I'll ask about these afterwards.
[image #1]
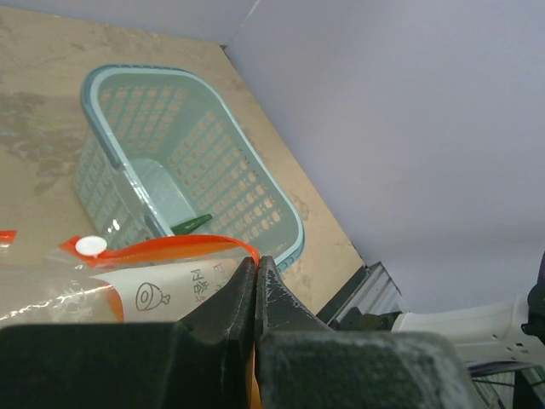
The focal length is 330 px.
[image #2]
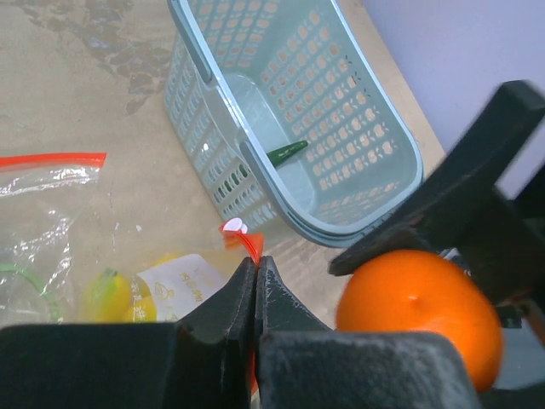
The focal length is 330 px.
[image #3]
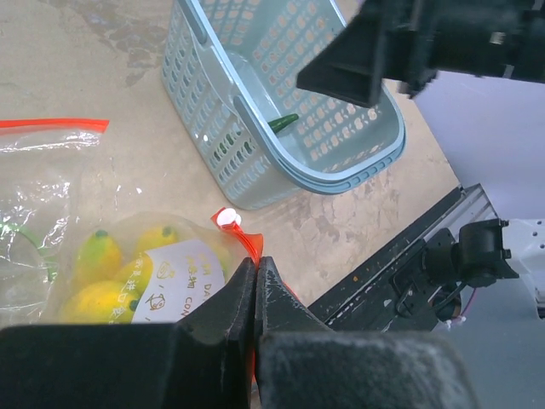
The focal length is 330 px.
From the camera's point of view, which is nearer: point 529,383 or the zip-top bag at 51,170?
Pretty sure it's the zip-top bag at 51,170.
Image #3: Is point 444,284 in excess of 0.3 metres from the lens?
yes
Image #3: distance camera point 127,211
I'd say 0.370 metres.
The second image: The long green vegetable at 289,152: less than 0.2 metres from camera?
no
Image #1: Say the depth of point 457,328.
Somewhere near 0.424 metres.
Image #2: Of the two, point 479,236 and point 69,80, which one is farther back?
Point 69,80 lies farther out.
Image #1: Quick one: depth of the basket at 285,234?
Around 0.444 metres.
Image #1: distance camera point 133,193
Point 133,193 sits about 0.317 metres away.
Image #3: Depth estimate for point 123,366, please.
Approximately 0.030 metres.
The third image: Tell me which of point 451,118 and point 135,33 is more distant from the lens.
Point 451,118.
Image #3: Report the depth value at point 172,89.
About 0.394 metres from the camera.
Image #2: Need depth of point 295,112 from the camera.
Around 0.460 metres.
